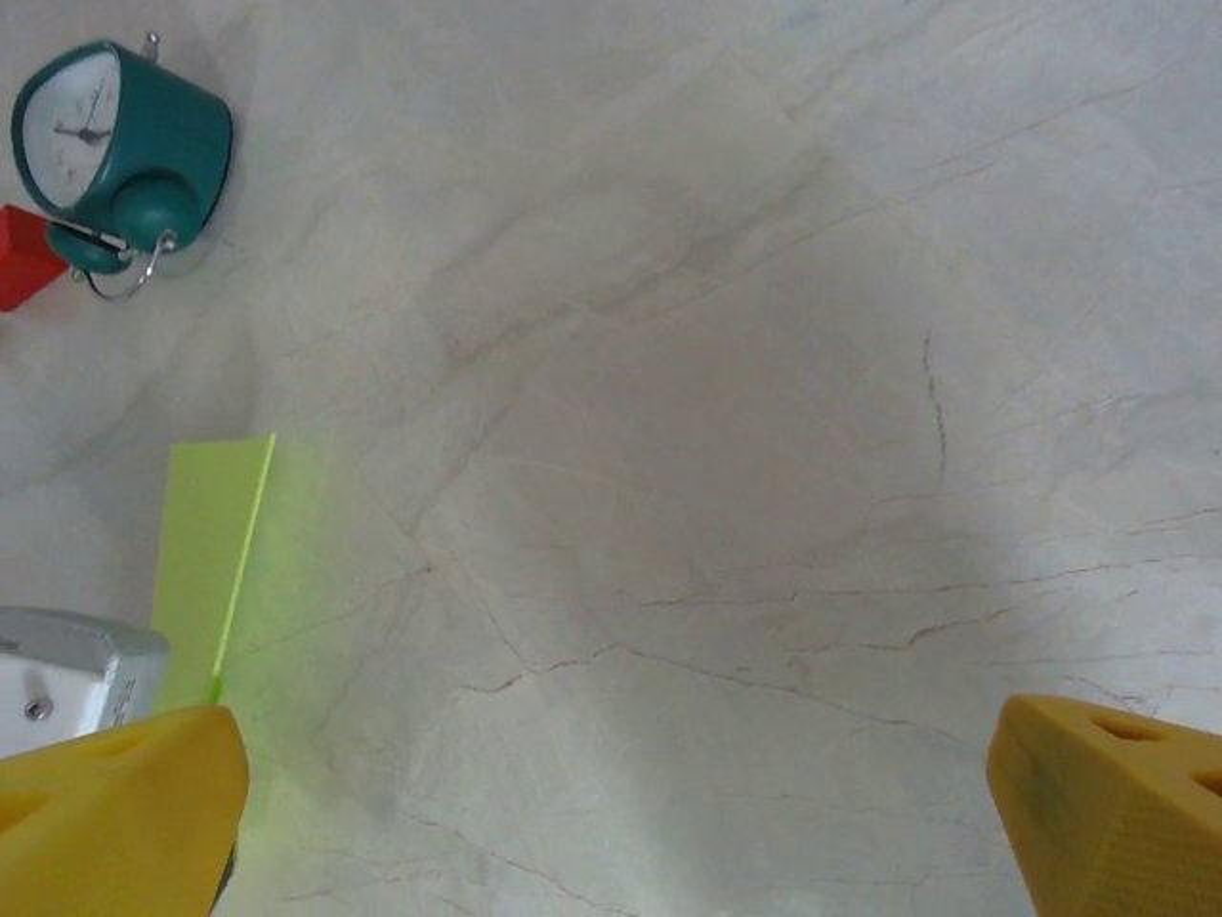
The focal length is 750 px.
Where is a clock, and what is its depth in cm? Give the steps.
Location: (121, 144)
Opposite edges: (36, 74), (197, 234)
Apparent size = √((197 - 36)² + (234 - 74)²) = 227 px
True size ≈ 10.3 cm
Depth = focal length · true size / apparent size = 750 · 10.3 / 227 = 34.0 cm
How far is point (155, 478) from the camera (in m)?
0.361
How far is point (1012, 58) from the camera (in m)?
0.223
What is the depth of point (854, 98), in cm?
24.1
